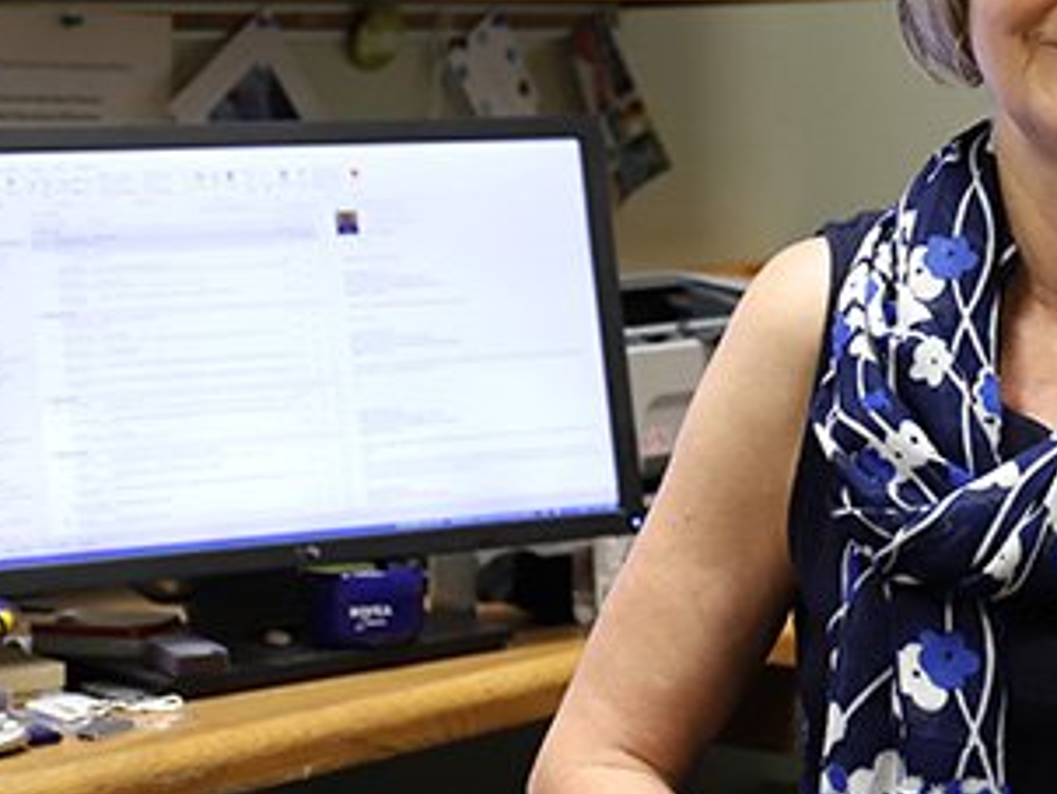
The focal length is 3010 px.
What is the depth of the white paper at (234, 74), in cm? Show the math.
Endpoints: (168, 108), (322, 103)
Physical span ≈ 13.8 cm
Span in the image = sqrt((322 - 168)^2 + (108 - 103)^2) = 154 px
Distance from the camera = focal length * physical span / span in the image = 3010 * 13.8 / 154 = 269.7 cm
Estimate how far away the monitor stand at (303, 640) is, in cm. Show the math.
Endpoints: (68, 675), (499, 620)
Physical span ≈ 33.5 cm
Span in the image = sqrt((499 - 68)^2 + (675 - 620)^2) = 434 px
Distance from the camera = focal length * physical span / span in the image = 3010 * 33.5 / 434 = 232.3 cm
